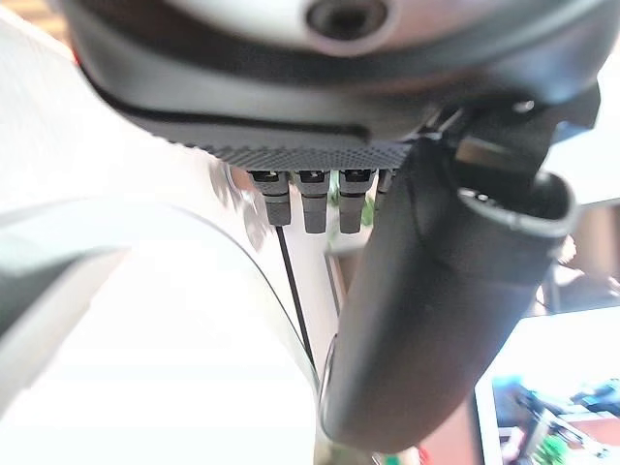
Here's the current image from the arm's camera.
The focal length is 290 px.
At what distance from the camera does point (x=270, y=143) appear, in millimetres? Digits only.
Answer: 68
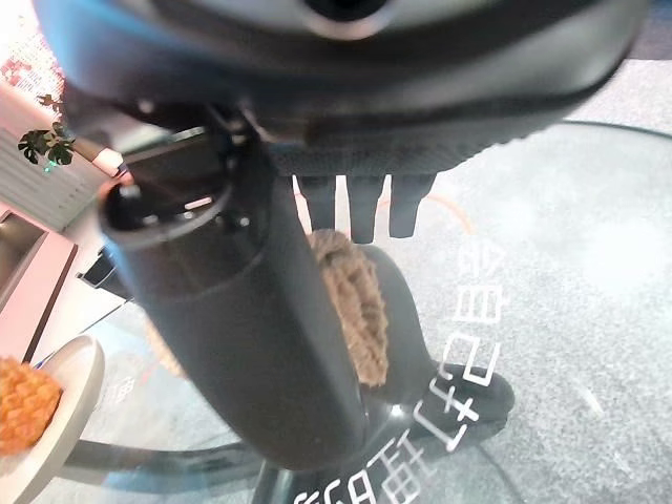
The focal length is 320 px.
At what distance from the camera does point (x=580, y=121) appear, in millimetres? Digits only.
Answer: 633
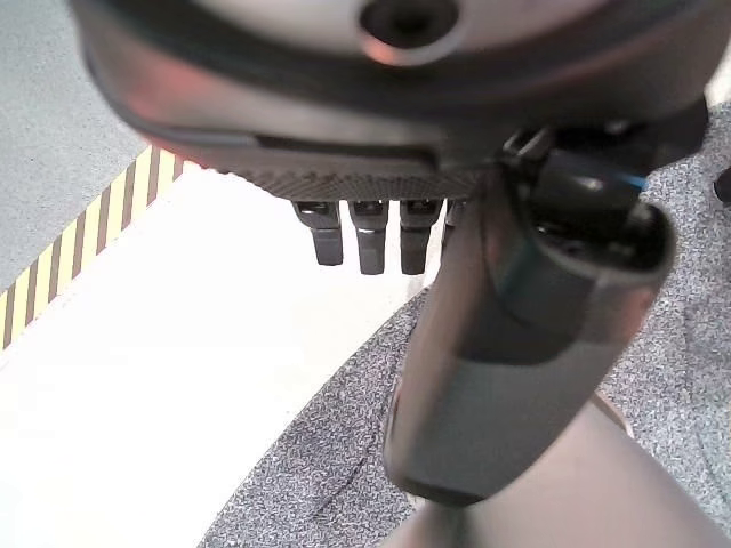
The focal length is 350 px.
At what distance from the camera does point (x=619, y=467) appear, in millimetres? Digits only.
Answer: 116
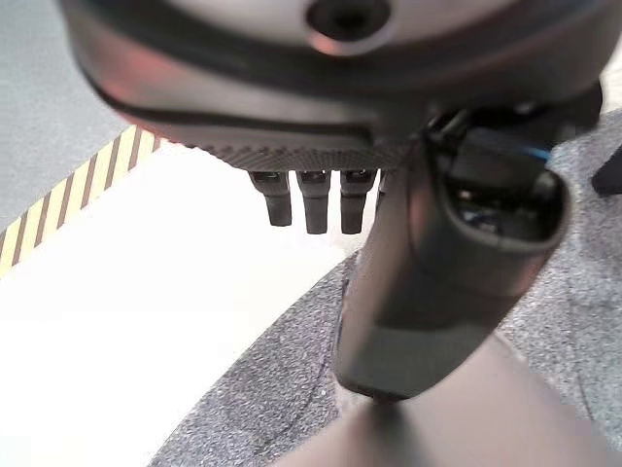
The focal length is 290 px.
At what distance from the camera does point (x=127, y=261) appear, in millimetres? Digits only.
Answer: 538
